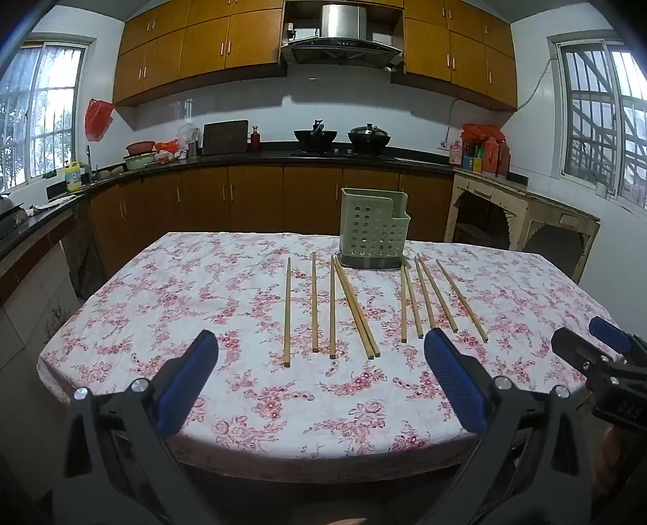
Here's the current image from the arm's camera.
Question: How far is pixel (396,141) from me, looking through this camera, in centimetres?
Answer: Maybe 189.3 cm.

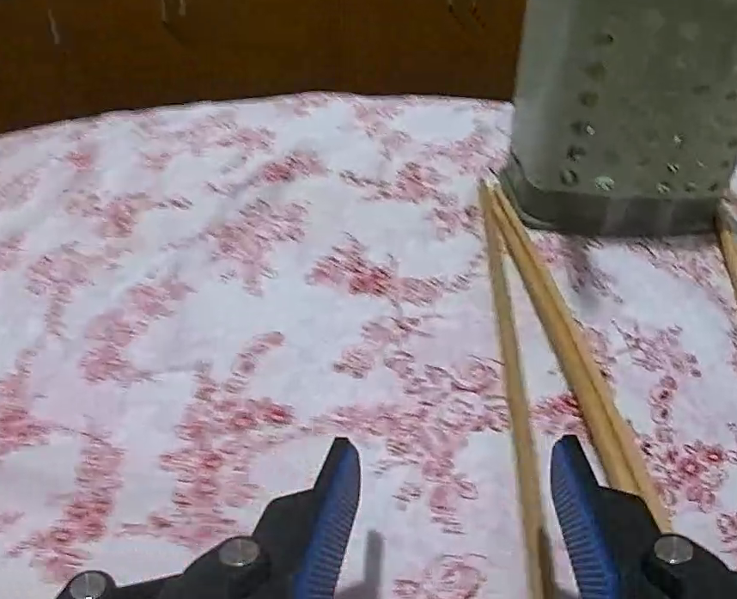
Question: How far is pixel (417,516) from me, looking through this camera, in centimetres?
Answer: Maybe 15.6 cm.

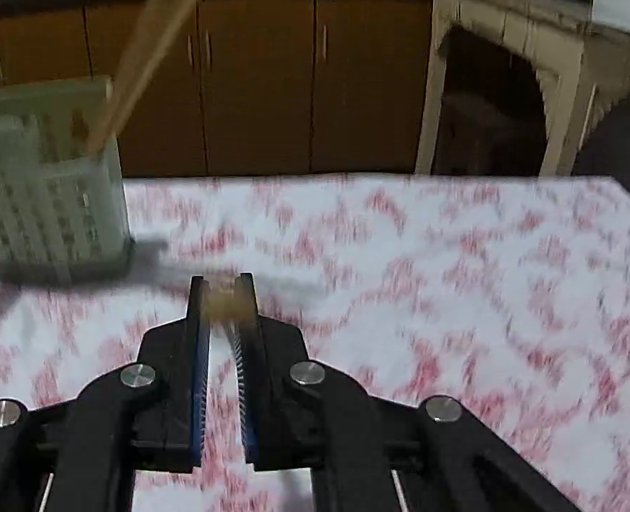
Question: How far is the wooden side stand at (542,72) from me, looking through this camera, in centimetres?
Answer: Maybe 76.5 cm.

